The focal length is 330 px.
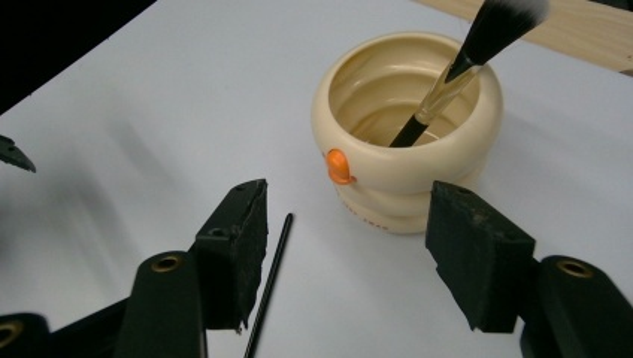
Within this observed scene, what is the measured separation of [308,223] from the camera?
0.25 m

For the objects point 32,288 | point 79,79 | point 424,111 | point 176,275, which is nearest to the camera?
point 176,275

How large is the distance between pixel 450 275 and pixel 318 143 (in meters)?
0.11

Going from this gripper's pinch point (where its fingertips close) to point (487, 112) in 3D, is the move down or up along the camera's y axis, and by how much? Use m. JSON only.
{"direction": "up", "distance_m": 0.040}

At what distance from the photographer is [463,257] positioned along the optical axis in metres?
0.08

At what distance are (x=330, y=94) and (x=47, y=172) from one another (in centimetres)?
36.0

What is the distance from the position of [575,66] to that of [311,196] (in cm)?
23.6

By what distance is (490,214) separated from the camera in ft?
0.25

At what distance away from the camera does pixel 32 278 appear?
299 millimetres

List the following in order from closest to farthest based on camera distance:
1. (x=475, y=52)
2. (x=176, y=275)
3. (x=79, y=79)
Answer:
1. (x=176, y=275)
2. (x=475, y=52)
3. (x=79, y=79)

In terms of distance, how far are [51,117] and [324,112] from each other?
414 mm

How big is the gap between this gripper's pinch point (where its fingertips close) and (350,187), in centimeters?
7.9

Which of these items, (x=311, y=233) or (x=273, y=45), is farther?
(x=273, y=45)

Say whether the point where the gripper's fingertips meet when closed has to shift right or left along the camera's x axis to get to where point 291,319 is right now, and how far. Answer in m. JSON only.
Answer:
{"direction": "left", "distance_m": 0.025}

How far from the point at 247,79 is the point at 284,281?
0.22 m

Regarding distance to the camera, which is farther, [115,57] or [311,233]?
[115,57]

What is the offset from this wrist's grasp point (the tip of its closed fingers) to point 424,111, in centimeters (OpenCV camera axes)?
(5.3, -4.8, 7.2)

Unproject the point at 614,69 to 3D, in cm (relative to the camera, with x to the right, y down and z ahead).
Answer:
(25.3, -9.4, 27.2)

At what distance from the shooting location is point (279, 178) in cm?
27.6

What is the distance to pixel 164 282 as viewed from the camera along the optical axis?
6.1cm

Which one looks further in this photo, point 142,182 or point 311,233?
point 142,182

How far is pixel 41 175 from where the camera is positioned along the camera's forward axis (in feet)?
1.19

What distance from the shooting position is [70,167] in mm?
354

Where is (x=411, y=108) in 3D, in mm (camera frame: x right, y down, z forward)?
(71, -53, 238)

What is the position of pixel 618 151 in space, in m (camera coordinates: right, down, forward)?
(0.207, -0.020, 0.220)

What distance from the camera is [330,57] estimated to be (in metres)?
0.33

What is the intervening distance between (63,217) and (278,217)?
0.23m
